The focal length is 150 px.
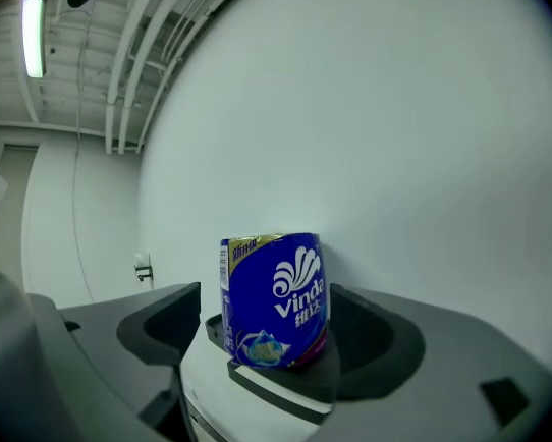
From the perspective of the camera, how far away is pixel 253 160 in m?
0.240

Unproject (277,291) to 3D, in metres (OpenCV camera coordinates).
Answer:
(0.002, 0.049, 0.103)

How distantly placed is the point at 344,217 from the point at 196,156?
0.419 meters

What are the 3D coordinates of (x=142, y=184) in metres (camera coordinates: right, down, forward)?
(-1.411, -0.363, 1.257)

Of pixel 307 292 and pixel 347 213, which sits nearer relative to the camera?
pixel 307 292

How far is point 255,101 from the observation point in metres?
0.240

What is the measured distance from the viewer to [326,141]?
0.166m

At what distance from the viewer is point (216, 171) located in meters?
0.311

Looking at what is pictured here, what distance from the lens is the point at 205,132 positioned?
1.176 ft

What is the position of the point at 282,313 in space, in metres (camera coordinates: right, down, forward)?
(0.005, 0.065, 0.101)

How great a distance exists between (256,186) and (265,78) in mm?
218

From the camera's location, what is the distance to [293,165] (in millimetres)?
194

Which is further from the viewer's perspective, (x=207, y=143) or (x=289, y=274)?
(x=207, y=143)

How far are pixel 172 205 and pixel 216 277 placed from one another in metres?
0.373

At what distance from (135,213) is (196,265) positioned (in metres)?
1.993

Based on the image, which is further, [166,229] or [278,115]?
[166,229]

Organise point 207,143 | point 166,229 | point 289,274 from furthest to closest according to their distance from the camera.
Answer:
1. point 166,229
2. point 207,143
3. point 289,274

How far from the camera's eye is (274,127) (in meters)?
0.212

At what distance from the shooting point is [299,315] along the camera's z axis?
10.4 cm

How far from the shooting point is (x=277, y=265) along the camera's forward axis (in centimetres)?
10.6

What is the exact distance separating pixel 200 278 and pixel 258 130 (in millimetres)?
364

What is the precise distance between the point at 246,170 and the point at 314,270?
197 millimetres

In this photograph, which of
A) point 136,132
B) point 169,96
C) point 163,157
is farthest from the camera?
point 136,132
